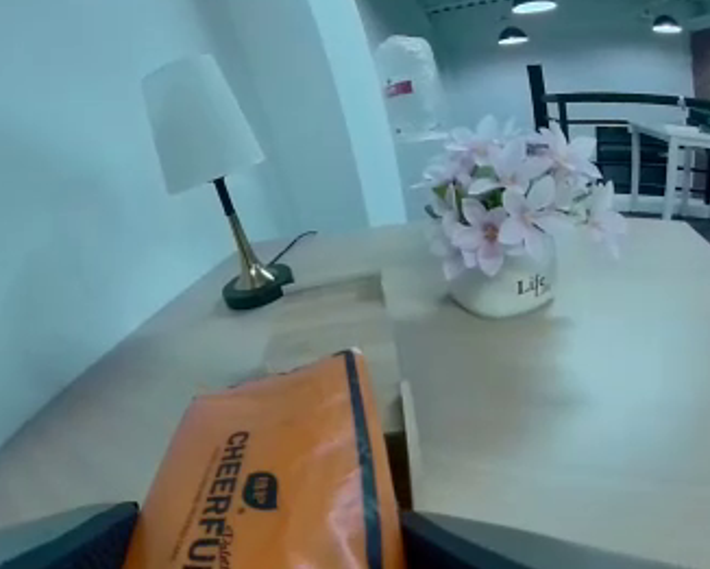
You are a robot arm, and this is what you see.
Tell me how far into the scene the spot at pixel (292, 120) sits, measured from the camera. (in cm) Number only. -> 100.1
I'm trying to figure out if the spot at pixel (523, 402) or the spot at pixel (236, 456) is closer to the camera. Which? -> spot at pixel (236, 456)
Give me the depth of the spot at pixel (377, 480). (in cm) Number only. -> 8.9
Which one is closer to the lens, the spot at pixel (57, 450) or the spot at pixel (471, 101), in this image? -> spot at pixel (57, 450)
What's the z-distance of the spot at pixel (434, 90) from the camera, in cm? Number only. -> 151.3
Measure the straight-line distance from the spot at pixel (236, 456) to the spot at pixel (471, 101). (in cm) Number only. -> 571.4
